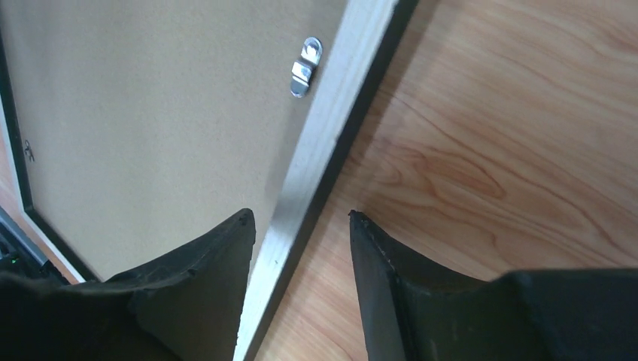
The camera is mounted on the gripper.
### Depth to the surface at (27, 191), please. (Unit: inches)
I'd estimate 14.3 inches.

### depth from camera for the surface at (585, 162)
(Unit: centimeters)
Its depth is about 9.9 centimeters.

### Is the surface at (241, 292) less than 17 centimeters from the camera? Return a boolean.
True

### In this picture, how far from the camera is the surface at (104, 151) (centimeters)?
The surface at (104, 151) sits about 24.6 centimeters away.

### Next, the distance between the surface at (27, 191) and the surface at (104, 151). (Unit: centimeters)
I get 20.5 centimeters.

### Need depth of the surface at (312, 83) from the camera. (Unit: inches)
Maybe 5.3 inches.

